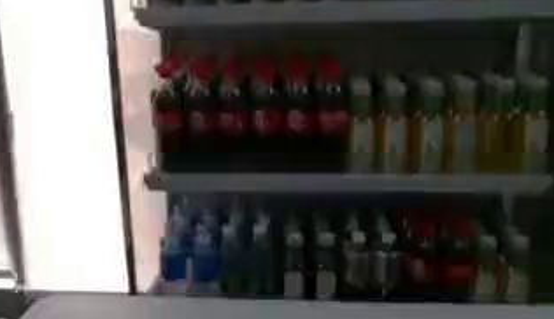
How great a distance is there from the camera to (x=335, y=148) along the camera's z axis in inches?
51.60

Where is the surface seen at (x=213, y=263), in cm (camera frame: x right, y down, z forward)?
(-15.2, 24.6, 134.2)

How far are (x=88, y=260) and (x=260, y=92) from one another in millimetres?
1150

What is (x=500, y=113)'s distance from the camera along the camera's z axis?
128.1 cm

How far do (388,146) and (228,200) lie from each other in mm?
449

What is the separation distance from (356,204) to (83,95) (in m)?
1.009

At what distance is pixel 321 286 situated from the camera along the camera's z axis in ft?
4.395

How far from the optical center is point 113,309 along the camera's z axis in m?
0.539

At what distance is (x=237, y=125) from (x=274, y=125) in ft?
0.264

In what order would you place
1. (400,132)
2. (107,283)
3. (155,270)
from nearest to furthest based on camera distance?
(400,132) < (155,270) < (107,283)

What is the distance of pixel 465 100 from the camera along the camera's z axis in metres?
1.273

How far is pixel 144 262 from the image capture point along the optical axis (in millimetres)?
1419

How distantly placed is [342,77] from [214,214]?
454mm

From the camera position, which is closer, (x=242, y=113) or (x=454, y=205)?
(x=242, y=113)

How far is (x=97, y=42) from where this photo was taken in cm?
190.3

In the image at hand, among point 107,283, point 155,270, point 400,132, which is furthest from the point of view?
point 107,283

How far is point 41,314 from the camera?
526 mm

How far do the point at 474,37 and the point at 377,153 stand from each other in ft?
1.681

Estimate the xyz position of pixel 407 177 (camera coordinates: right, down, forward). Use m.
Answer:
(0.278, 0.043, 1.277)

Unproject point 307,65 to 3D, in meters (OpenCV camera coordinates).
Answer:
(0.066, -0.210, 1.368)

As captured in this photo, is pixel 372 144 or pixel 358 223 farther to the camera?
pixel 358 223

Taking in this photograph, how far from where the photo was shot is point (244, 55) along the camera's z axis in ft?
4.860

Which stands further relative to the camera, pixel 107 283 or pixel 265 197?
pixel 107 283
